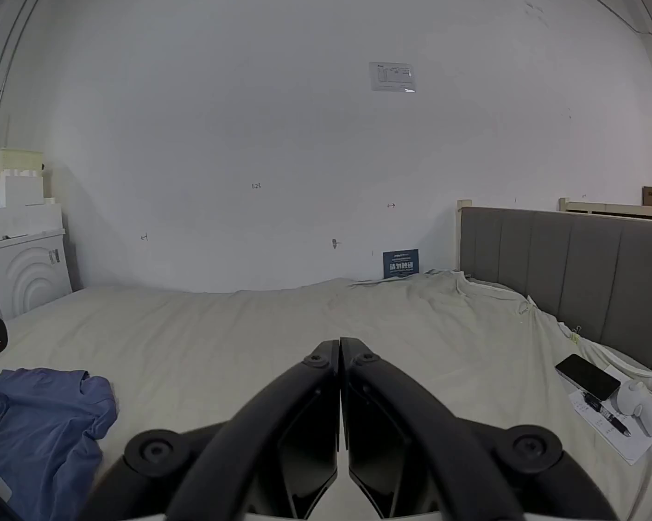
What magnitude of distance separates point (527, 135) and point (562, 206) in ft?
1.687

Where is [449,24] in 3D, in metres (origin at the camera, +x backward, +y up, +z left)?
(-0.948, 1.306, -0.682)

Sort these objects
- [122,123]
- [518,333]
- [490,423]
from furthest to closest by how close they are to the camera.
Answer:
[122,123] > [518,333] > [490,423]

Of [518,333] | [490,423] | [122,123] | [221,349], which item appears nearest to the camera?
[490,423]

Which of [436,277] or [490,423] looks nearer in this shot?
[490,423]

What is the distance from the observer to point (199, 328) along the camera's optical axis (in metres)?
0.776

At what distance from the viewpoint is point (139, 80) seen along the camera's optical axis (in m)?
0.989

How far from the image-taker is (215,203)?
3.792 feet

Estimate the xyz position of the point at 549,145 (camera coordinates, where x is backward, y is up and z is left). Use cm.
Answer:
(-111.1, 66.4, -137.5)

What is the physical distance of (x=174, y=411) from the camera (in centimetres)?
41.6

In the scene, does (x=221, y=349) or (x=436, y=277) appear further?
(x=436, y=277)

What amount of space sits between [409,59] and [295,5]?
0.683m

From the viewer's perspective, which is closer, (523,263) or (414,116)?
(523,263)

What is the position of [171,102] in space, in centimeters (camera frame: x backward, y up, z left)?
(-103.5, 77.2, 81.4)

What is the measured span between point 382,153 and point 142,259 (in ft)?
4.429

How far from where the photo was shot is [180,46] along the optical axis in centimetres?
95.8

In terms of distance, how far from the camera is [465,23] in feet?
3.085

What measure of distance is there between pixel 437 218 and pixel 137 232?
1.550 meters

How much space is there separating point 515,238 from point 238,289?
3.880 ft

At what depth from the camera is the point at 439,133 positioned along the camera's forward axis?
1.105 m

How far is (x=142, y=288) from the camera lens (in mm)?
1172

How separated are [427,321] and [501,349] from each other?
0.789 ft

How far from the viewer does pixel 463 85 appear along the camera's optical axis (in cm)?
104.4
